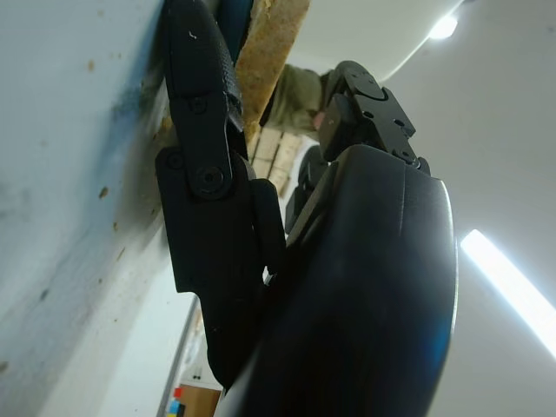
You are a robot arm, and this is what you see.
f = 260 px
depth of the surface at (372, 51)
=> approx. 264 millimeters
